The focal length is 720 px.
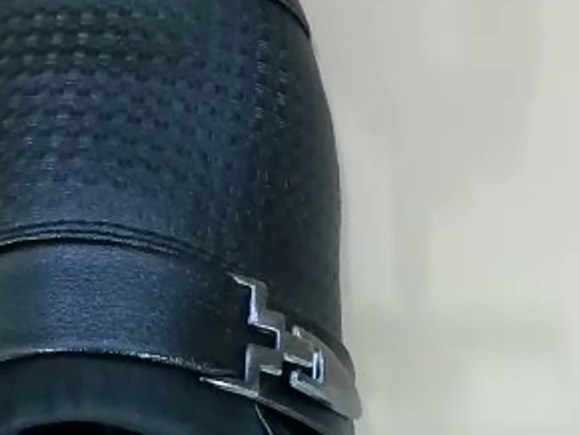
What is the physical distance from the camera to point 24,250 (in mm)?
123

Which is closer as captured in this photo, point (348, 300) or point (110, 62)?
point (110, 62)

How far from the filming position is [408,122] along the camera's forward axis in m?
0.202

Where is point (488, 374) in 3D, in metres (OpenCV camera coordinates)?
(0.059, 0.045, 0.206)

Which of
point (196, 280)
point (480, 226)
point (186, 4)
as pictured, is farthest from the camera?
point (480, 226)

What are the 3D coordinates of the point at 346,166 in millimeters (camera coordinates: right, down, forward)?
(16, -14, 203)

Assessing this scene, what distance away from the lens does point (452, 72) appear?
0.659 feet

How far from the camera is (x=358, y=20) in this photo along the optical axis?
201 millimetres

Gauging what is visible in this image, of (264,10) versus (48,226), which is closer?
(48,226)

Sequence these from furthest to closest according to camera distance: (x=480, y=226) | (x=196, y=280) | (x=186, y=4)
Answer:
1. (x=480, y=226)
2. (x=186, y=4)
3. (x=196, y=280)

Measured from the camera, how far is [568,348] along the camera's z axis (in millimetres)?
205

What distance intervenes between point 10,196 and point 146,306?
36 mm

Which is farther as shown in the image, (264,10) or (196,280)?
(264,10)

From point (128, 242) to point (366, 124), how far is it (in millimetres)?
96

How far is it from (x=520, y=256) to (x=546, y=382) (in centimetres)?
3.9

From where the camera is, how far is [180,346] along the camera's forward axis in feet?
0.385

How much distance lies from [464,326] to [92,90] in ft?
0.406

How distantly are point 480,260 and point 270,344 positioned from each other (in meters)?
0.096

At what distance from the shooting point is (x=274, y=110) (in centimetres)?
15.5

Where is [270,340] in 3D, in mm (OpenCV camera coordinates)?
(-3, 22, 129)

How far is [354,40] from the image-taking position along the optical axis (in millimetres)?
201

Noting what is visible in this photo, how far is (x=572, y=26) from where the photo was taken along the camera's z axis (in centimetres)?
19.9
